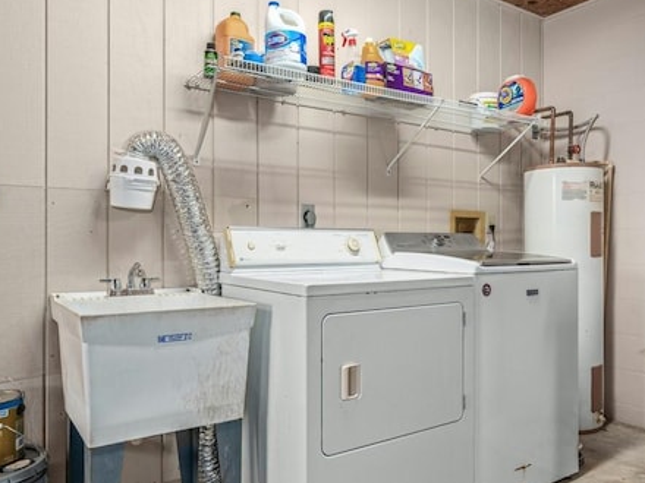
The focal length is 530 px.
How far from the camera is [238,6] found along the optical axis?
2.31 metres

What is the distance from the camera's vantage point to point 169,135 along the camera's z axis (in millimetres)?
2091

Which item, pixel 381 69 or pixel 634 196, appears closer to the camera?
pixel 381 69

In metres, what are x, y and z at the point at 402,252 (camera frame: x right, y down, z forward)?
(0.37, 0.05, 2.41)

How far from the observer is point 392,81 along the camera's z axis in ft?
7.60

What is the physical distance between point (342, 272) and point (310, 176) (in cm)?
51

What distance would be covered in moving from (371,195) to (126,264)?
1.21 m

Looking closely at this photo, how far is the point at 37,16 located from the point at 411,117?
1658mm

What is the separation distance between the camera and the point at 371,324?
5.53 ft

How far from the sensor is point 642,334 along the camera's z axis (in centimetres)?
285

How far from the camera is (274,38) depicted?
2089 mm

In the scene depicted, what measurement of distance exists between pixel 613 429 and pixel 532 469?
107cm

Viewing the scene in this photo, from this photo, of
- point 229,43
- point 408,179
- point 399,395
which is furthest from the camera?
point 408,179

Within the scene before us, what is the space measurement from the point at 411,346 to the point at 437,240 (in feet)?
3.12

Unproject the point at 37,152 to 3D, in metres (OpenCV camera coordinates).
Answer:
(-0.99, -0.31, 1.93)

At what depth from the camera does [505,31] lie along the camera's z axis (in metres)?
3.24

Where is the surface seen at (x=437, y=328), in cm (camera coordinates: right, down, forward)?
(40, 31, 182)

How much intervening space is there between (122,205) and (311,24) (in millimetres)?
1258

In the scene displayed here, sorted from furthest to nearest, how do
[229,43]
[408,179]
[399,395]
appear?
[408,179]
[229,43]
[399,395]

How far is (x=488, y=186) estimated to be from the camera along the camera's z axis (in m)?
3.17

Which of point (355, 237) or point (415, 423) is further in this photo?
point (355, 237)

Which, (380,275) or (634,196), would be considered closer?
(380,275)

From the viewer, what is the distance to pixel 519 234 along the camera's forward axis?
3.32 metres
